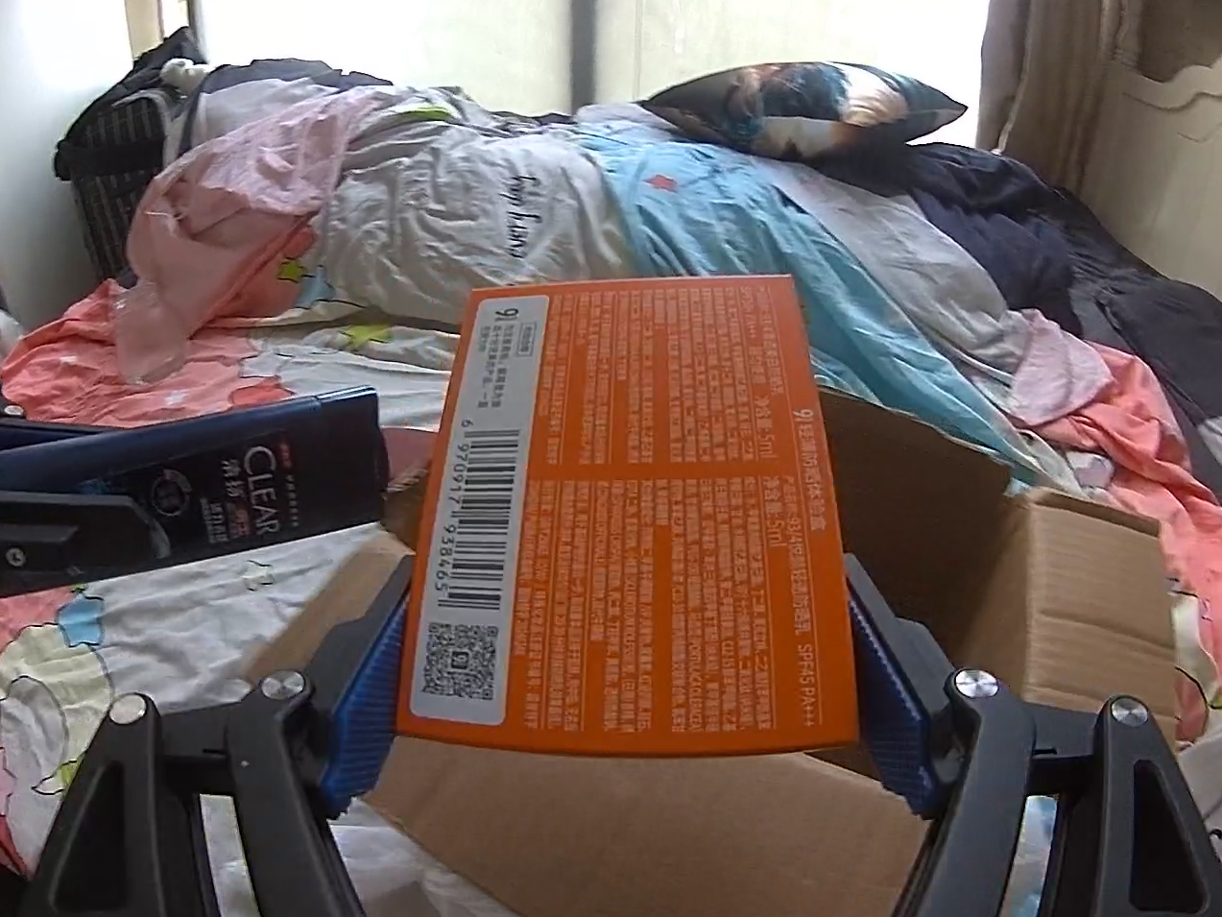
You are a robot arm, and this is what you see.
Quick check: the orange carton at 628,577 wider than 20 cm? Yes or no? no
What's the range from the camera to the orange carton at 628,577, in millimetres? The camera is 94 mm from the orange carton at 628,577.
